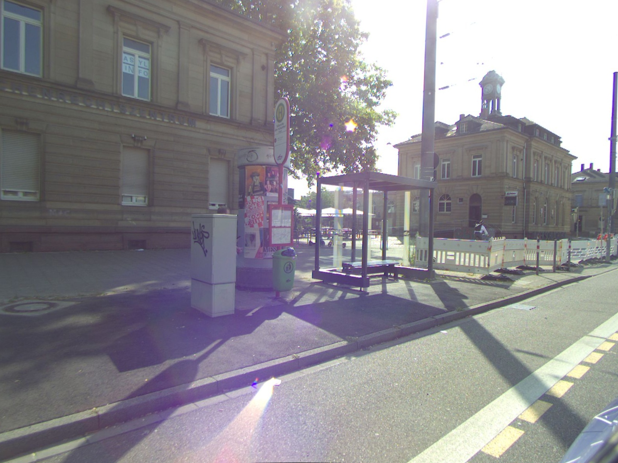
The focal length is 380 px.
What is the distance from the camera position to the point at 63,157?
12.4 meters

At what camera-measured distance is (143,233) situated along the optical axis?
46.5ft

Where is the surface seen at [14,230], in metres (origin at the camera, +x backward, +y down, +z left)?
(-11.57, -0.02, 9.07)

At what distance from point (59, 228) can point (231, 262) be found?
31.6 ft

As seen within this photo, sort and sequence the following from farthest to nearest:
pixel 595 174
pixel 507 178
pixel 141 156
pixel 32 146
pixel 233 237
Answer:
1. pixel 595 174
2. pixel 507 178
3. pixel 141 156
4. pixel 32 146
5. pixel 233 237

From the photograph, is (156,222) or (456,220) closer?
(156,222)

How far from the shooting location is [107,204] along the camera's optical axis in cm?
1335

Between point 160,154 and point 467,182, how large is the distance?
32.7 meters

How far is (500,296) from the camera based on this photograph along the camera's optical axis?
817 centimetres

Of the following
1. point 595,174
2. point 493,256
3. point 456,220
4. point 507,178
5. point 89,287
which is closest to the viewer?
point 89,287

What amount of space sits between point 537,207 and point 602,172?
1723 inches

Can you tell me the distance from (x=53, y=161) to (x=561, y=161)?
50.1 meters

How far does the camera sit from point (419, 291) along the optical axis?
27.0ft

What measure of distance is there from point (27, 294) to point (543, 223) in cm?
4608

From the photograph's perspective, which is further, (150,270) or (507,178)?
(507,178)

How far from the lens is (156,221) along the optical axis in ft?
47.6

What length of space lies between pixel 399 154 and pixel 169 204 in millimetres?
35214

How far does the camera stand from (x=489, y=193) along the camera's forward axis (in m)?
37.3

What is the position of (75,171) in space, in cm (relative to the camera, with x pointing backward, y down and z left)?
(-1264, -192, 782)

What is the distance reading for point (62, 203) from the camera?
40.8 ft

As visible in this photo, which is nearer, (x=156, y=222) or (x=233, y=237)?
(x=233, y=237)

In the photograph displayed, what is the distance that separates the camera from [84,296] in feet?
21.4

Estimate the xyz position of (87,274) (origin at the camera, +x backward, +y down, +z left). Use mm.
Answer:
(-8497, 923, 4987)
